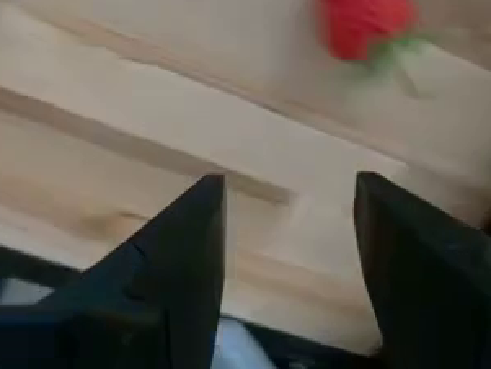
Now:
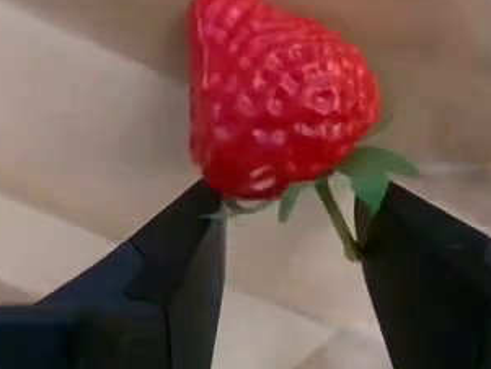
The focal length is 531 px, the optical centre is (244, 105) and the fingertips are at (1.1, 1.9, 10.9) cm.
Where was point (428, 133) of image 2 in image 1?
[445, 12]
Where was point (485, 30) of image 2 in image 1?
out of view
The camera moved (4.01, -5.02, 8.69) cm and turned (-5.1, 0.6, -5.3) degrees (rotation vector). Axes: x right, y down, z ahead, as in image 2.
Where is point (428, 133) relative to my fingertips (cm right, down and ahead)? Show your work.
In image 1: (445, 12)
Lens distortion: small
Without the rotation = (445, 12) rotated by (5.1, -0.6, 5.3) degrees = (452, -18)
Shift in y = -18 - 133 = -151 px
Pixels from centre = -18 - 105 = -123 px
Depth = (focal length · move down - pixels from centre · move ahead) / shift = (531 · (-5.02) - (-123) · 8.69) / (-151) = (-2665.62 - (-1068.87)) / (-151) = -1596.75 / (-151) = 10.6 cm
Right of the camera = (x - centre x) · depth / focal length = (428 - 244) · 10.6 / 531 = 3.7 cm
Down from the camera = (y - centre y) · depth / focal length = (133 - 105) · 10.6 / 531 = 0.6 cm
From the fingertips = (right, down, depth) - fingertips = (3.7, 0.6, 10.6) - (1.1, 1.9, 10.9) = (2.6, -1.3, -0.3) cm
Between the fingers? maybe
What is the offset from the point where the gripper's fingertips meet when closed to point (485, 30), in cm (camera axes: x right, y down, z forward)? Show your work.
In image 1: out of view, so can't triangulate
Depth ≈ 9.0 cm
Right of the camera = (x - centre x) · depth / focal length = (485 - 244) · 9.0 / 531 = 4.1 cm
Down from the camera = (y - centre y) · depth / focal length = (30 - 105) · 9.0 / 531 = -1.3 cm
From the fingertips = (right, down, depth) - fingertips = (4.1, -1.3, 9.0) - (1.1, 1.9, 10.9) = (3.0, -3.2, -1.9) cm
Between the fingers? no
